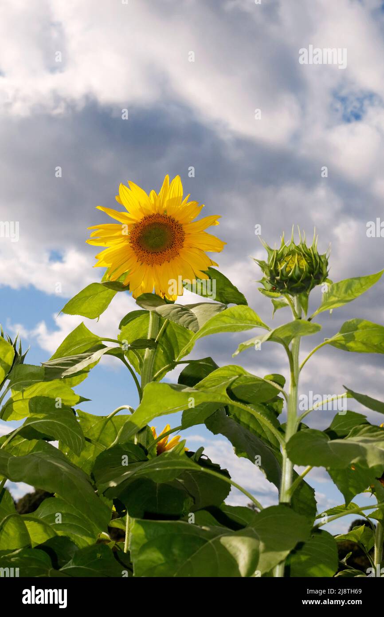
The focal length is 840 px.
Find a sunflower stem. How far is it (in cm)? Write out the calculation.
Location: (291, 427)
Edges: (278, 575), (295, 296)
Size in pixels = √((295 − 278)² + (575 − 296)²) = 280 px
Actual size ≈ 39.5 cm
Distance from the camera = focal length × actual size ÷ size in pixels = 840 × 39.5 ÷ 280 = 118.5 cm
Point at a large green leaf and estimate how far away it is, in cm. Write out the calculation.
Location: (186, 400)
Edges: (129, 416), (248, 373)
Size in pixels = √((248 − 129)² + (416 − 373)²) = 127 px
Actual size ≈ 17.2 cm
Distance from the camera = focal length × actual size ÷ size in pixels = 840 × 17.2 ÷ 127 = 113.8 cm
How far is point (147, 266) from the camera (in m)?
1.691
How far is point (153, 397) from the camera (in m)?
1.120
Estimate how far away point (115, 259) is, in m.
1.677
